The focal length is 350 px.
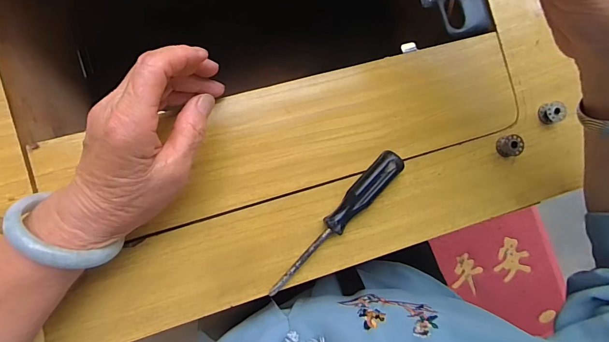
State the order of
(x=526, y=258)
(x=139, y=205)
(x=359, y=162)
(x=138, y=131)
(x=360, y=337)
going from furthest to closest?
(x=526, y=258), (x=359, y=162), (x=360, y=337), (x=139, y=205), (x=138, y=131)

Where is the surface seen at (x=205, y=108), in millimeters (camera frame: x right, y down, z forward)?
(-71, -45, 254)

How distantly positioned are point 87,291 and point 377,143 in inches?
10.62

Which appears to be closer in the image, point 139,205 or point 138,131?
point 138,131

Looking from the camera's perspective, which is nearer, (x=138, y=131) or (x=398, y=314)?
(x=138, y=131)

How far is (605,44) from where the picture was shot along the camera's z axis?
0.684ft

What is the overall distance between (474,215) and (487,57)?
0.152 m

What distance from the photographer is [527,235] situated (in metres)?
1.120

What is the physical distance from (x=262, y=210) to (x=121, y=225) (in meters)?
0.110

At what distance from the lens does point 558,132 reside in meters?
0.341

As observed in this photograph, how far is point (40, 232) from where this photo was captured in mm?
227

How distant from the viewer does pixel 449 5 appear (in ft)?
1.111

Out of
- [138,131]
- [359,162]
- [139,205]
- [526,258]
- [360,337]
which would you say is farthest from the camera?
[526,258]

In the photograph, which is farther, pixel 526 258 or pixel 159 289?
pixel 526 258

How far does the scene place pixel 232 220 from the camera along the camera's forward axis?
0.986 ft

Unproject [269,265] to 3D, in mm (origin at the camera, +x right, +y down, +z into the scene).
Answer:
(-30, 81, 303)

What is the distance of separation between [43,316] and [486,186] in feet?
1.218

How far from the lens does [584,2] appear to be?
0.643 feet

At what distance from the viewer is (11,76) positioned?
0.294 meters

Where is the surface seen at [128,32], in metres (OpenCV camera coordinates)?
(-0.236, -0.186, 0.476)

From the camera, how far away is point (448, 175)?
0.330 meters

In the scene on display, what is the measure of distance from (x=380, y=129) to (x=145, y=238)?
0.222m

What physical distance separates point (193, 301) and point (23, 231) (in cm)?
13.1
